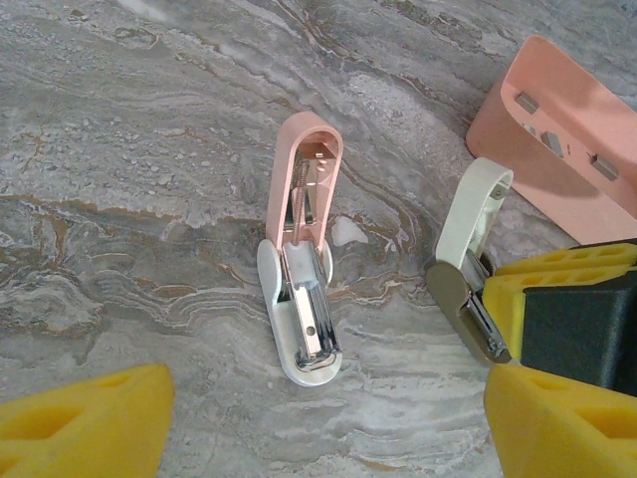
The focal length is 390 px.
How far would the fingers have to move in a straight line to touch the stapler seen at 295,264? Round it.
Answer:
Around 3 in to the stapler seen at 295,264.
